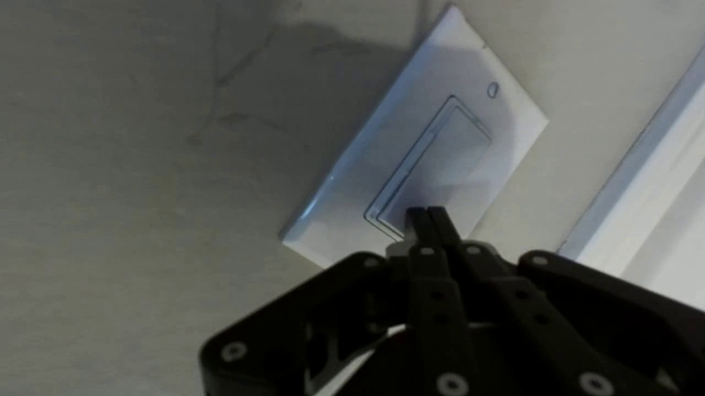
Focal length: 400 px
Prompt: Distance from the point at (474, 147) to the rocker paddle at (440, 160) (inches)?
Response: 0.7 inches

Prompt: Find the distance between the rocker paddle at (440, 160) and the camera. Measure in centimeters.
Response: 18.7 centimeters

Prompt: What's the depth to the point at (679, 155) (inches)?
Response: 9.7 inches

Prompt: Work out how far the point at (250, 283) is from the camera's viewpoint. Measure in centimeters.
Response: 17.4 centimeters

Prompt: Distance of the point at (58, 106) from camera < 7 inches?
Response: Yes

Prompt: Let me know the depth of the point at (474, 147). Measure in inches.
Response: 7.5 inches

